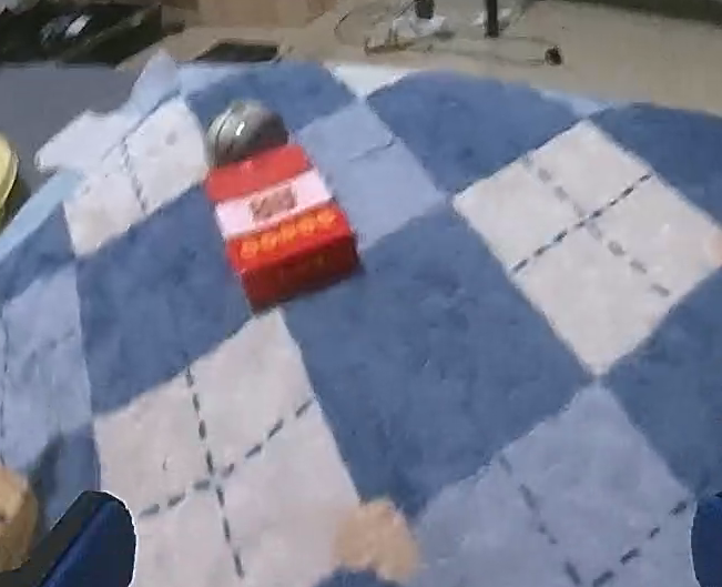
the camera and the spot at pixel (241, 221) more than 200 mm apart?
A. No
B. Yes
B
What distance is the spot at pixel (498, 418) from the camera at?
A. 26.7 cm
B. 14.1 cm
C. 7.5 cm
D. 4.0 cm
A
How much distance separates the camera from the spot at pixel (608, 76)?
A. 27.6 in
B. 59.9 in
B
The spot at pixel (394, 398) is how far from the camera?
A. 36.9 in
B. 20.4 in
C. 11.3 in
C
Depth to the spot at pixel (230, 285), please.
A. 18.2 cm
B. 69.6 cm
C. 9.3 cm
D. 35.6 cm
D
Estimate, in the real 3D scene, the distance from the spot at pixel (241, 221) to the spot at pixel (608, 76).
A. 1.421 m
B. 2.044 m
A
